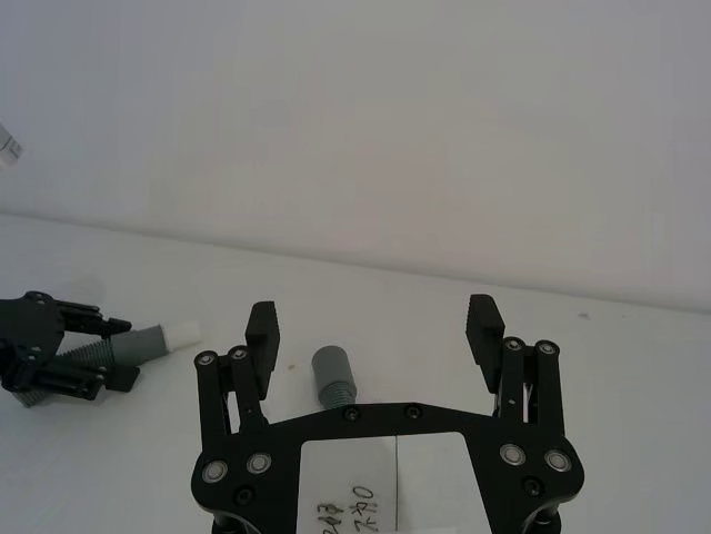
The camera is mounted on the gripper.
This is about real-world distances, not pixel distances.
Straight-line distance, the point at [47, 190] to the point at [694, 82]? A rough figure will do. about 65 cm
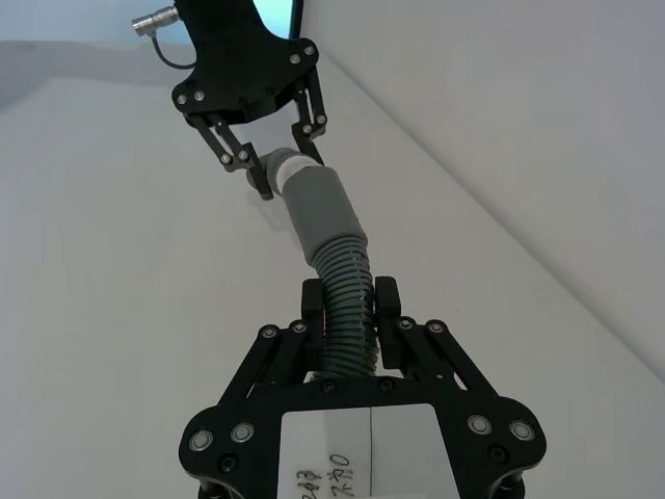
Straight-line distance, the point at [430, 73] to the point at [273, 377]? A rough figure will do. about 43 cm
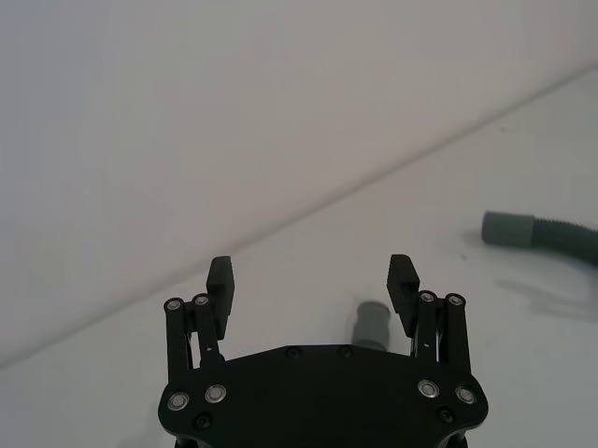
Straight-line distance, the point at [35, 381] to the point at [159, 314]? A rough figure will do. about 9 cm
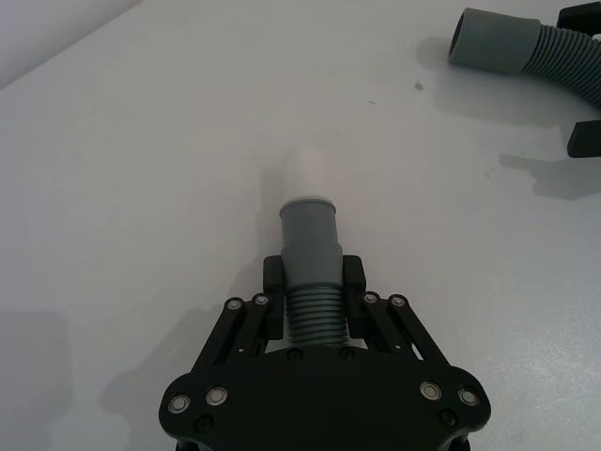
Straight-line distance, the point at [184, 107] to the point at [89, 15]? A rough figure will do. about 9 cm
